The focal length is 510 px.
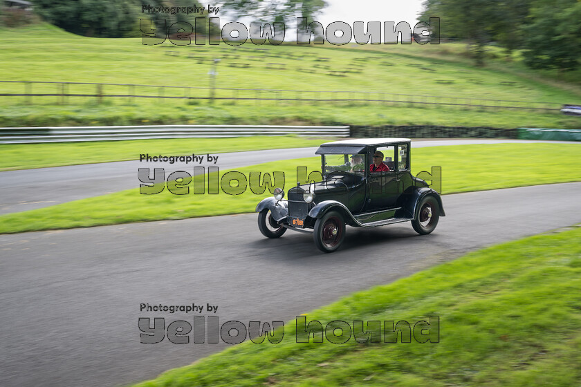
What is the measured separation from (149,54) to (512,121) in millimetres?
37026

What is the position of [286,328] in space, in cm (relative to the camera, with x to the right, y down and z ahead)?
(-4, 136, 511)

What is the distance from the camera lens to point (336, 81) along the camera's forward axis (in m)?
51.8

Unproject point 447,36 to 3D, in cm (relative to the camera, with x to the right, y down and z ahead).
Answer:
(2241, -2241, 7244)

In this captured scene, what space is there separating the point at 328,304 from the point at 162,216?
20.0ft

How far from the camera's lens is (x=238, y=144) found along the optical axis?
24531 millimetres

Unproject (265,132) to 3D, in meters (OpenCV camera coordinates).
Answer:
(-1.41, -3.42, 28.33)

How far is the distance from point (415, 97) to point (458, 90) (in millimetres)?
7833

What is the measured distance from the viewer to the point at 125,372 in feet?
14.5

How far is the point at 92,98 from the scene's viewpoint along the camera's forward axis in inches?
1204

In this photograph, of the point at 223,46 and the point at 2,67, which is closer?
the point at 2,67

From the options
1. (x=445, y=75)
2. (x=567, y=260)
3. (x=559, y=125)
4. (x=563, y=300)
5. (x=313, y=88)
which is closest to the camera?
(x=563, y=300)

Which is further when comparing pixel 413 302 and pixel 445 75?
pixel 445 75

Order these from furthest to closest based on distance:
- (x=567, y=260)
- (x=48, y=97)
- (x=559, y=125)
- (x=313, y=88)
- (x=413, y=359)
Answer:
(x=313, y=88), (x=559, y=125), (x=48, y=97), (x=567, y=260), (x=413, y=359)

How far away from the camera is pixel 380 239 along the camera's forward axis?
908cm

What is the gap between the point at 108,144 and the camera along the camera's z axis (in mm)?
22641

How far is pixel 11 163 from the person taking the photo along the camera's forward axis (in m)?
17.6

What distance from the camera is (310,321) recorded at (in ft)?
17.2

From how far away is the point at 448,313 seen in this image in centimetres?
518

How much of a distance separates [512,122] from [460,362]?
3957 centimetres

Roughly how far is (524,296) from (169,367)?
3763 millimetres

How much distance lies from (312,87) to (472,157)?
88.5ft

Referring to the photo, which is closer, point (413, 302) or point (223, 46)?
point (413, 302)
